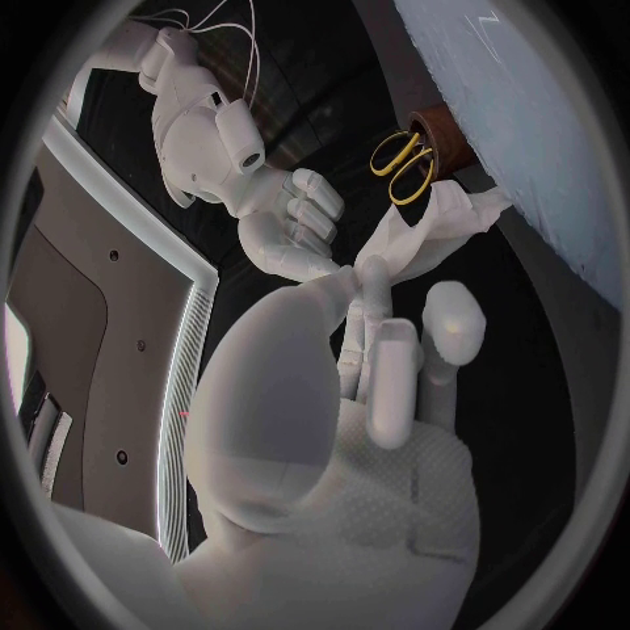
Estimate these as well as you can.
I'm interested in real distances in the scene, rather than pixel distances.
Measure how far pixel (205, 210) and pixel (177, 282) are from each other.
approximately 48.7 centimetres

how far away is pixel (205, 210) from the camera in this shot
approximately 106.2 centimetres

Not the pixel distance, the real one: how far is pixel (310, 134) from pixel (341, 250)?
approximately 60.1 centimetres

